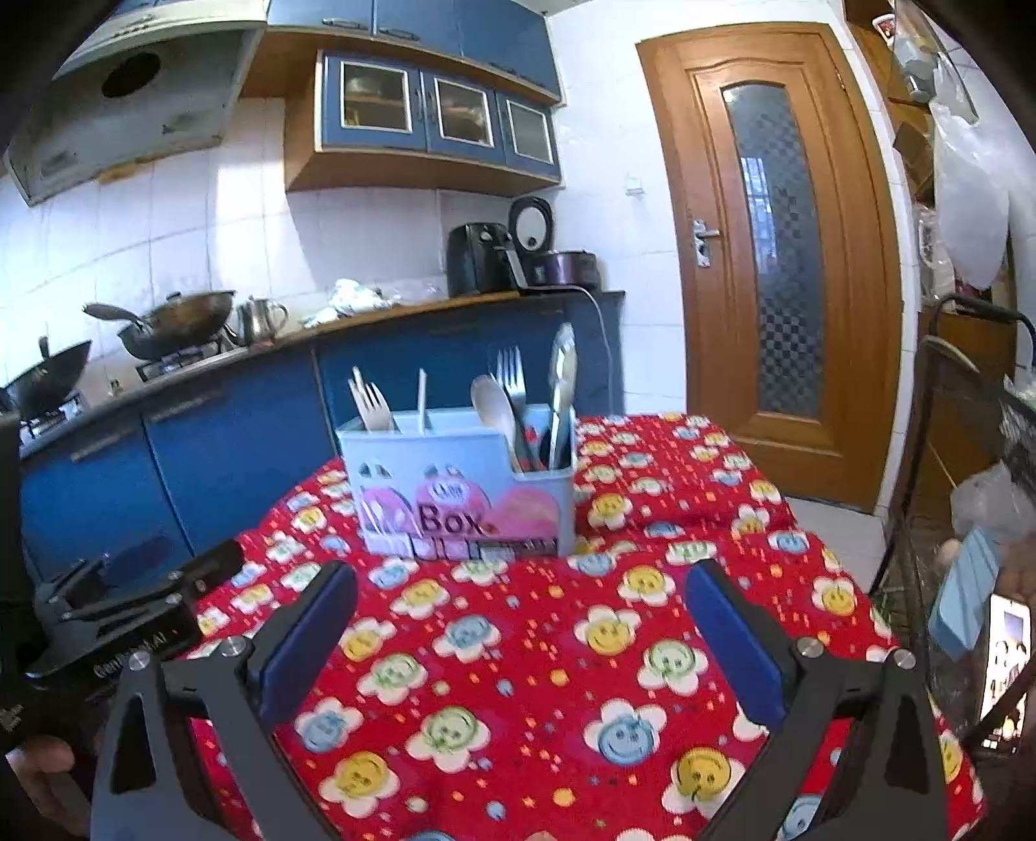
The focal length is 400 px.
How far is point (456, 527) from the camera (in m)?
0.30
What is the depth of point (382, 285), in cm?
129.0
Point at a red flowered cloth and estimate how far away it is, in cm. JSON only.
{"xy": [544, 699], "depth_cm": 17.8}
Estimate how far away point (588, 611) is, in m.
0.24
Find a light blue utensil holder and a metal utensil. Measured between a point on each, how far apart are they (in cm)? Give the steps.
Light blue utensil holder: pixel (444, 491), depth: about 29.3 cm
Metal utensil: pixel (491, 401), depth: about 32.2 cm
Offset across the image: about 7.8 cm
Depth offset = 32.2 - 29.3 = 2.9 cm
Distance = sqrt(offset across the image^2 + depth offset^2) = sqrt(7.8^2 + 2.9^2) = 8.3 cm
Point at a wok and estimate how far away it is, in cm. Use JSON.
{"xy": [188, 319], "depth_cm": 59.6}
